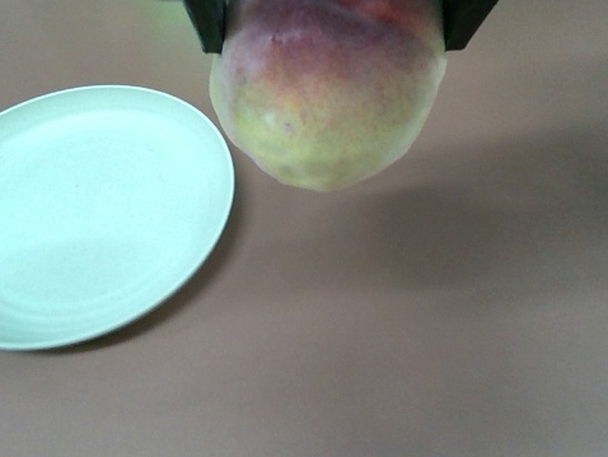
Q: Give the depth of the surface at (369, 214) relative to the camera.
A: 36.3 cm.
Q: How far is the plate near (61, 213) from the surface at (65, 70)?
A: 17.7 cm.
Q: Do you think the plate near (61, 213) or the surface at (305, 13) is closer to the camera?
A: The surface at (305, 13).
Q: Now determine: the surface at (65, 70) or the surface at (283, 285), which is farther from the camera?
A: The surface at (65, 70).
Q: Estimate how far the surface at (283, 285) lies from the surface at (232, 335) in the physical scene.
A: 4.7 cm.
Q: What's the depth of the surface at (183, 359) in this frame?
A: 30.0 cm.
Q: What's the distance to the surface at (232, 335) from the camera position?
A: 31.0 cm.
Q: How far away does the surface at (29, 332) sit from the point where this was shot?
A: 29.9 cm.
